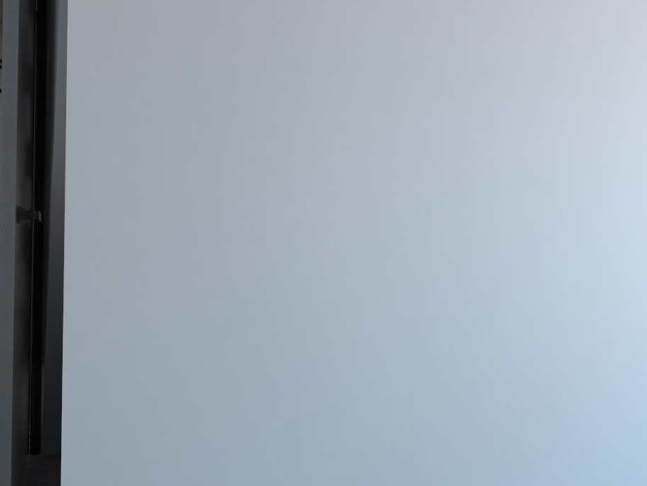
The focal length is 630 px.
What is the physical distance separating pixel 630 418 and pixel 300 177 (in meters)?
1.43

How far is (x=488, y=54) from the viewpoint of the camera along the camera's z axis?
187cm

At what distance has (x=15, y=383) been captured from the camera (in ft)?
6.65

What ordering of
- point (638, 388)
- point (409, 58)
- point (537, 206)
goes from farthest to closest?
1. point (638, 388)
2. point (537, 206)
3. point (409, 58)

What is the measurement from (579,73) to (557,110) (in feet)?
0.56

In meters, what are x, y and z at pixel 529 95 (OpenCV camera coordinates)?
(0.66, -0.47, 1.93)

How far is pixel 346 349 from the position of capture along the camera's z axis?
5.51 feet

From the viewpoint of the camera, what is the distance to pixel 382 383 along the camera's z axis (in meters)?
1.72

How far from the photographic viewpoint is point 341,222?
168 centimetres

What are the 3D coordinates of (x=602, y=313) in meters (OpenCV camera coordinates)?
(0.94, 0.24, 2.03)

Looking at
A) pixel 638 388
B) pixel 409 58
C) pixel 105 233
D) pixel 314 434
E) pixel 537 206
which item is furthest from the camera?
pixel 638 388

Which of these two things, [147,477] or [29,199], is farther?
[29,199]

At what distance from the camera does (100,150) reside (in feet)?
4.81

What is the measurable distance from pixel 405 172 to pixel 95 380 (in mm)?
941

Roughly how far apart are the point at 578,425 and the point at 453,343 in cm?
57

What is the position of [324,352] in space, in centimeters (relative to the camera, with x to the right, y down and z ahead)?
(0, 29, 166)

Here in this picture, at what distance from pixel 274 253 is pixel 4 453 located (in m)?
1.03

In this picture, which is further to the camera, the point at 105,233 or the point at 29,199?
the point at 29,199

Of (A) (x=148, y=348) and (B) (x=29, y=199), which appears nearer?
(A) (x=148, y=348)

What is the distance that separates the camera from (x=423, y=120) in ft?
5.85

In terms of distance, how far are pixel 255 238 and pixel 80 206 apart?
1.30 ft

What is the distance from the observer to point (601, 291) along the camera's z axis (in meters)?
2.03

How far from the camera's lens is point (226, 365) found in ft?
5.12
